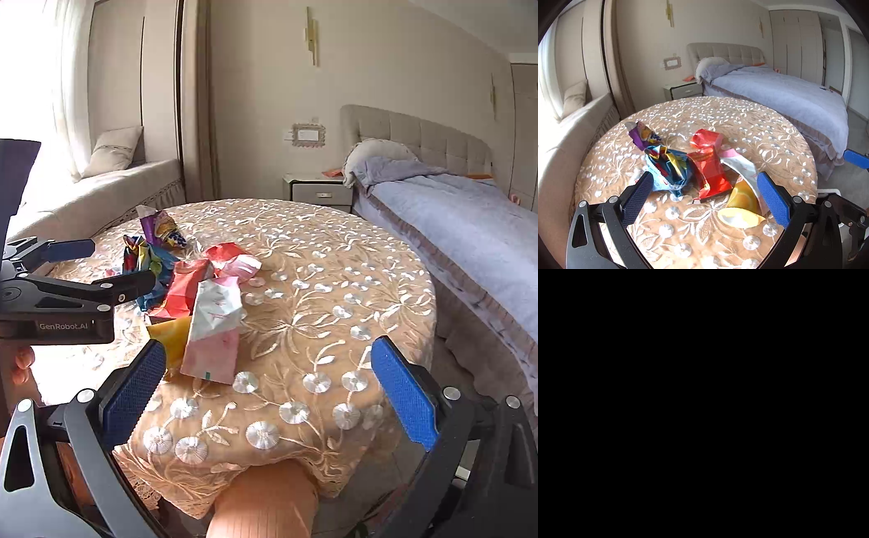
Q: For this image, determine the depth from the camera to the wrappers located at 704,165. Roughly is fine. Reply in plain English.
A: Somewhere near 21 centimeters.
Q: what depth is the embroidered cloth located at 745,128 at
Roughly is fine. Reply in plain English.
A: Its depth is about 37 centimeters.
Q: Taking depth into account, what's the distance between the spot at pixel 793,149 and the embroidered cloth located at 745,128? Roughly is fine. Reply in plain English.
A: About 16 centimeters apart.
